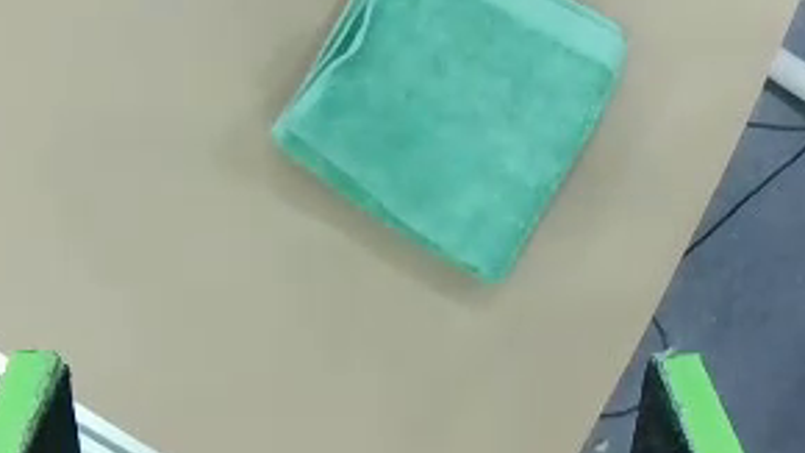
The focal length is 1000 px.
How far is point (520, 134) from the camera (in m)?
0.607
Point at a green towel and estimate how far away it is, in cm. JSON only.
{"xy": [451, 101], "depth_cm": 60.7}
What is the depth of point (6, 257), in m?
0.585
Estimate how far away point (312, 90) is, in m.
0.587
